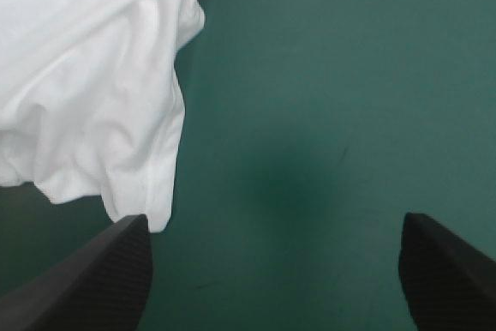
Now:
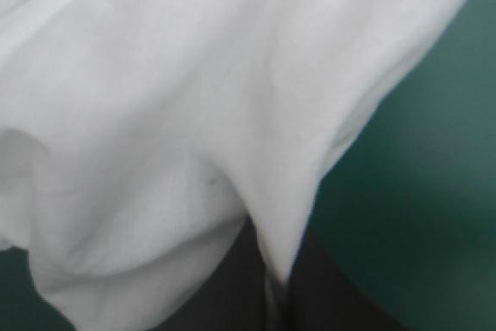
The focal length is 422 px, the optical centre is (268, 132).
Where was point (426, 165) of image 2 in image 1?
[188, 118]
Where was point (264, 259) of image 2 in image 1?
on the gripper
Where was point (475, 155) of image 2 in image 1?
[204, 111]
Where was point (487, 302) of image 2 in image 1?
[220, 164]
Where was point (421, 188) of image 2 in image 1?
[188, 126]
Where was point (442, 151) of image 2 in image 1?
[193, 111]
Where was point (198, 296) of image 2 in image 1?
on the gripper
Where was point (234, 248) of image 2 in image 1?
on the gripper
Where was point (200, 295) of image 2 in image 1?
on the gripper
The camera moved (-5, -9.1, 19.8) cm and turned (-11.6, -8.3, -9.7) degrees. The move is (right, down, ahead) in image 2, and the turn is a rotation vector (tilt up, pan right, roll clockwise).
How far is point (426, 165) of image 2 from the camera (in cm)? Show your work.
In image 1: (188, 118)
Lens distortion: small
With the camera's turn undone = (188, 118) rotated by (11.6, 8.3, 9.7) degrees = (259, 23)
Shift in x = 259 - 426 = -167 px
Pixels from centre = 259 - 268 = -9 px
Depth = (focal length * move right - pixels from centre * move ahead) / shift = (422 * (-5) - (-9) * 19.8) / (-167) = (-2110 - (-178.2)) / (-167) = -1931.8 / (-167) = 11.6 cm
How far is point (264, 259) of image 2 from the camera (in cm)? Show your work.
In image 1: it moves with the camera, so can't triangulate
Depth by eye ≈ 9.5 cm
